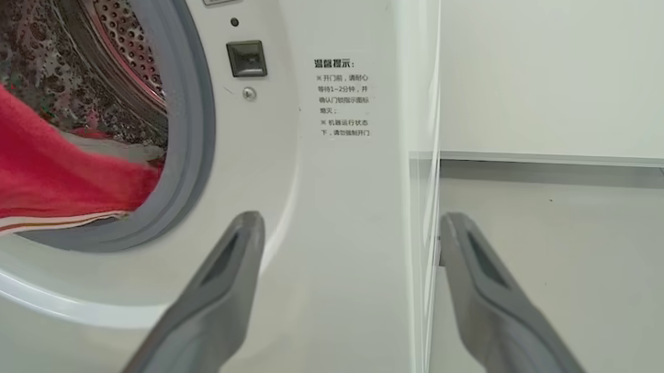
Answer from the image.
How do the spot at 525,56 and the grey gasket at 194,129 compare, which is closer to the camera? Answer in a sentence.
Checking the spot at 525,56 against the grey gasket at 194,129, the one with less depth is the grey gasket at 194,129.
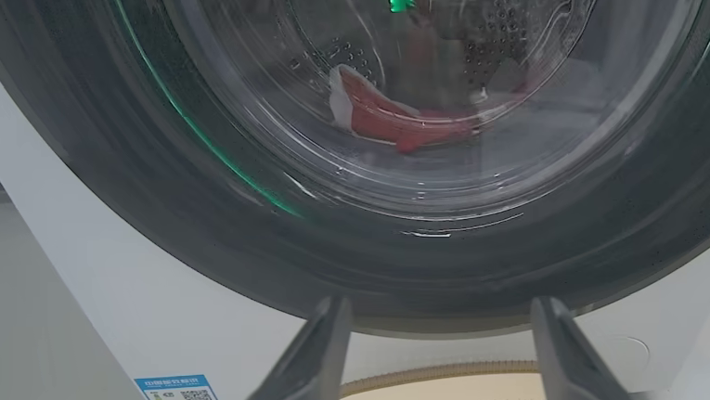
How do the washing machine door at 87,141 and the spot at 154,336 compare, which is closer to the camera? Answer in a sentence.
Checking the washing machine door at 87,141 against the spot at 154,336, the one with less depth is the washing machine door at 87,141.
